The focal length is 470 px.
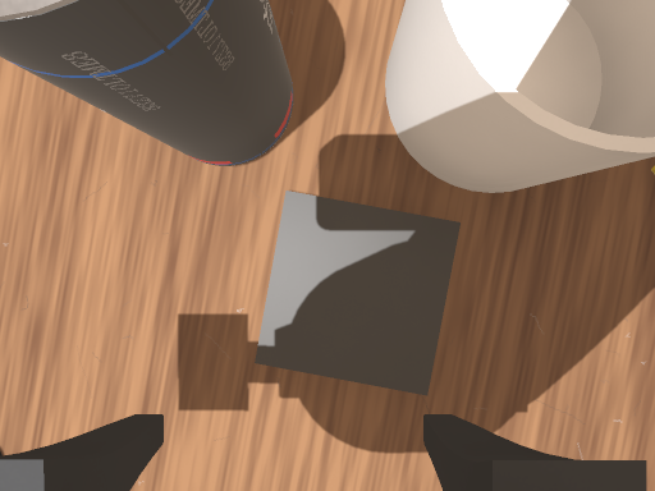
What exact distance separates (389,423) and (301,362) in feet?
0.144

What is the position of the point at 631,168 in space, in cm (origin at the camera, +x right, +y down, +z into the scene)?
(11.8, -3.0, 18.4)

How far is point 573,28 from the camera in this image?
179mm

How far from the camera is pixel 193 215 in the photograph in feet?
0.617

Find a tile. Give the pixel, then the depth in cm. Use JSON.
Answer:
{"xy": [357, 293], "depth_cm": 18.1}

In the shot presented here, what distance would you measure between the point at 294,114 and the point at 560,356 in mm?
142

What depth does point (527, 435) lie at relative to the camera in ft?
0.616

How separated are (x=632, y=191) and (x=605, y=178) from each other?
0.012m

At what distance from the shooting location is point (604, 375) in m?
0.187

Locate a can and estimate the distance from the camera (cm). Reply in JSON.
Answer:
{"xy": [163, 67], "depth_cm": 8.3}

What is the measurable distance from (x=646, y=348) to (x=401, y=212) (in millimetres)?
111

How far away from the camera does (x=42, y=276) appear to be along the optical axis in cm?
19.0

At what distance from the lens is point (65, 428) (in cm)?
19.1

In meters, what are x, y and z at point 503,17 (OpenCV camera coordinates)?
(0.067, -0.087, 0.180)

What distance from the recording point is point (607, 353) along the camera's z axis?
186mm

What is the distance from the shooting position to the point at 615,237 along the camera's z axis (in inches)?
7.29
